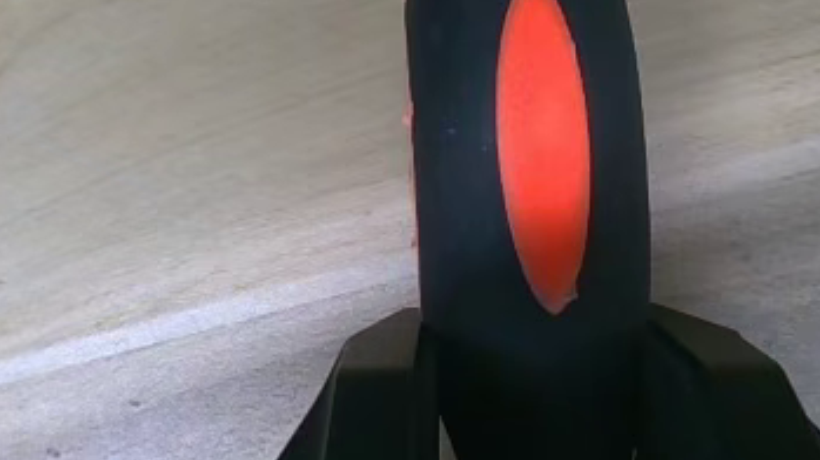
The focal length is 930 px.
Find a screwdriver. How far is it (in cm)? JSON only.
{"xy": [529, 153], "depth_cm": 8.8}
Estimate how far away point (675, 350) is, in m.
0.084
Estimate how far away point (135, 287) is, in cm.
12.6
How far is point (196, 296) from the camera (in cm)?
12.3
